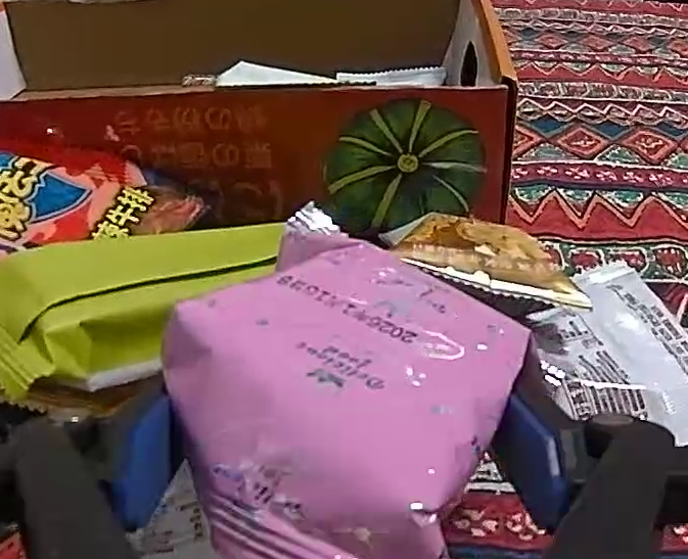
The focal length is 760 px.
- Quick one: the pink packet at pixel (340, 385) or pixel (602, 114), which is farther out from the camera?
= pixel (602, 114)
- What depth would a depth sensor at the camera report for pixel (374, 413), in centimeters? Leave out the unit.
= 11.2
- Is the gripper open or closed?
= The gripper is open, with its jaws held apart.
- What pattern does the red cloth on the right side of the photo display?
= Zigzag and diamond bands
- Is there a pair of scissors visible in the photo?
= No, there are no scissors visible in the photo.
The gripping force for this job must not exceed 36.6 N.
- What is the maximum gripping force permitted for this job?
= 36.6 N
